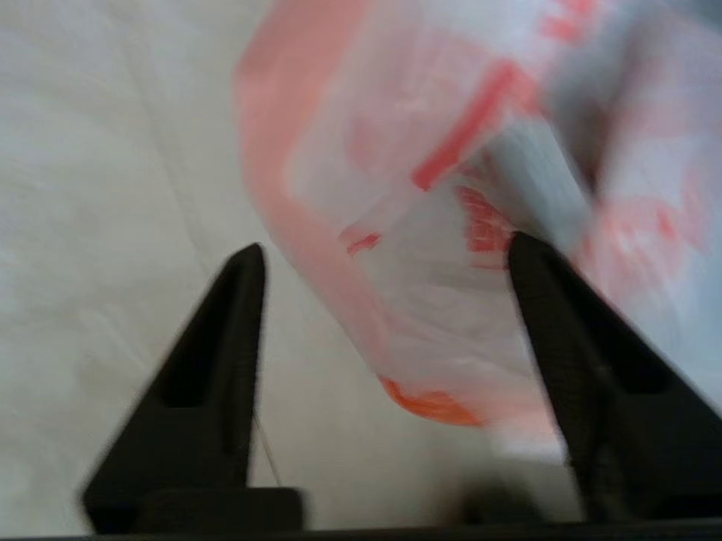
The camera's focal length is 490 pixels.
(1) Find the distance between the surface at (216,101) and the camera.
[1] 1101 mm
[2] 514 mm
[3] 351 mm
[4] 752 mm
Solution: 3
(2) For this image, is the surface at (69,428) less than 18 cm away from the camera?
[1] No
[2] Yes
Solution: 1
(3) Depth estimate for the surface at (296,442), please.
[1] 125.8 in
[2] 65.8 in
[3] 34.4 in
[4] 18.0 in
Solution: 4
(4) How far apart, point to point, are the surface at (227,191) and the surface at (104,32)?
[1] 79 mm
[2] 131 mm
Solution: 2
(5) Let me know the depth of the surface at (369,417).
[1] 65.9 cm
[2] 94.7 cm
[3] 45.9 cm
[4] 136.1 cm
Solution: 3
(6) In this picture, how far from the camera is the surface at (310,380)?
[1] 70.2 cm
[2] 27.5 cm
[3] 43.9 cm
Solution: 3
